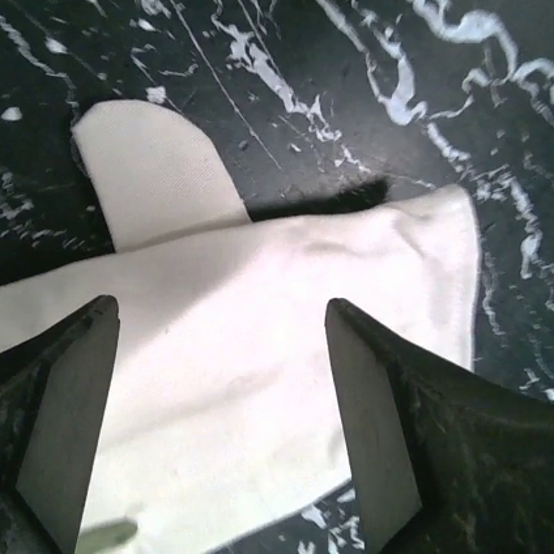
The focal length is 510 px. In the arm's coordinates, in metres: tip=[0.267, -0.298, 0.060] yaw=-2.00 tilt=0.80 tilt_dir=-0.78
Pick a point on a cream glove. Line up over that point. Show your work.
Cream glove: pixel (260, 280)
Where the gripper would land: (192, 286)
Offset right in the image: about 0.025 m
Offset up in the image: about 0.001 m
Image right, in the arm's axes = (cos(yaw), sin(yaw)) = (cos(-2.00), sin(-2.00)) = (-0.416, -0.909)
Image up, in the arm's axes = (-sin(yaw), cos(yaw)) = (0.909, -0.416)
Move = offset right * image right + offset up * image up = 0.025 * (-0.416, -0.909) + 0.001 * (0.909, -0.416) = (-0.009, -0.023) m
Target = tip + move = (0.267, -0.298) + (-0.009, -0.023) = (0.258, -0.321) m
Length of the move = sqrt((-0.009)^2 + (-0.023)^2) = 0.025 m
Lined up before moving (within 0.02 m)? 0.025 >= 0.02, so no
